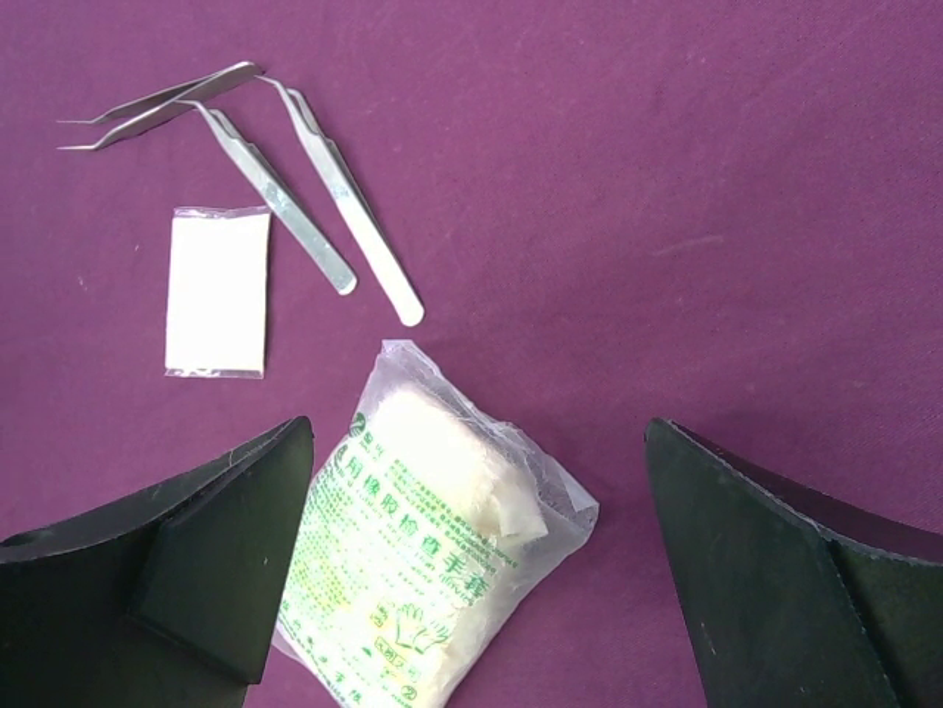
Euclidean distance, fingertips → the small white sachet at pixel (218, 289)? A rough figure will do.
15 cm
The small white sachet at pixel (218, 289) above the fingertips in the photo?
yes
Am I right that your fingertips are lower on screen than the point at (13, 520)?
no
